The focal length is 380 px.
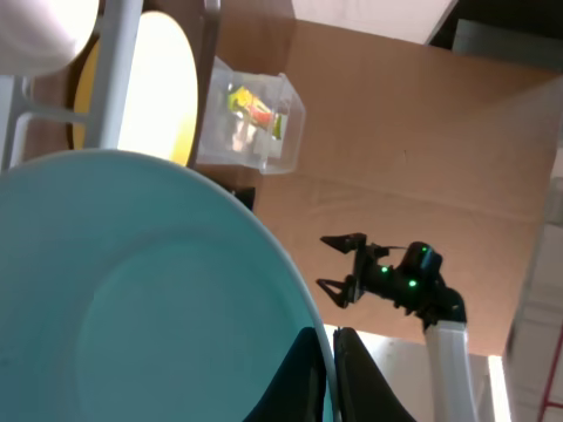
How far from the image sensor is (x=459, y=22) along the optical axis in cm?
99.3

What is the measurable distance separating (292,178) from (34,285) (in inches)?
37.92

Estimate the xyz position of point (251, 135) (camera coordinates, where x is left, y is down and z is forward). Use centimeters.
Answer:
(4.8, -12.6, 64.5)

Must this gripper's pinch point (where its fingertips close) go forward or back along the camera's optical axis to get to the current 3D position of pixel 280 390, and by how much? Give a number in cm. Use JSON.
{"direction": "back", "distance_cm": 3.2}

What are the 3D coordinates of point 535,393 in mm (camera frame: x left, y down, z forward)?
(-2183, 1575, 3035)

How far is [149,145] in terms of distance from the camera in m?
0.396

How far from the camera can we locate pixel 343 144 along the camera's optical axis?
1.048 m

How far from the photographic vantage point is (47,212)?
0.115 metres

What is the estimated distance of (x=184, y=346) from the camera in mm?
130

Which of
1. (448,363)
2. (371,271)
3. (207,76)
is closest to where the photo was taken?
(207,76)

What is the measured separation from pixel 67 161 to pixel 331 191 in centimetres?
98.0

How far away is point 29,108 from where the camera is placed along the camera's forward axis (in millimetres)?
168

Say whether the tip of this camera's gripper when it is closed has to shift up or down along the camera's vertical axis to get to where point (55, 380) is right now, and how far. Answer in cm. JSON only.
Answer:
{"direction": "down", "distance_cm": 2.1}

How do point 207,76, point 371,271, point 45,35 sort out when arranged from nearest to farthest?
point 45,35, point 207,76, point 371,271

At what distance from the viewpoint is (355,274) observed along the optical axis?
2.308 ft

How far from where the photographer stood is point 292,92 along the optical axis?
22.88 inches

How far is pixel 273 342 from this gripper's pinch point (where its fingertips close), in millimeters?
33

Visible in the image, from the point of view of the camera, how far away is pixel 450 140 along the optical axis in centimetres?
100.4

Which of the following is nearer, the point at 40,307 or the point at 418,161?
the point at 40,307

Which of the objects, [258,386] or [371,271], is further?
[371,271]

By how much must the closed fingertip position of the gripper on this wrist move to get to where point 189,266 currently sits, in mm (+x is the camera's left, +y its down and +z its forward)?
(40, -15, 37)

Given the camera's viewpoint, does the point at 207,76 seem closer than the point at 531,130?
Yes

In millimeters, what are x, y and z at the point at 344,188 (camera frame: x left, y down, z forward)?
(-178, -64, 1058)

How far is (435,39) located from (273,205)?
0.630 meters

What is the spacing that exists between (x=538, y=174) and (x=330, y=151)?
57.9 centimetres

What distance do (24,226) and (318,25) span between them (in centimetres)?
106.3

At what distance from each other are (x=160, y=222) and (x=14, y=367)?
61 millimetres
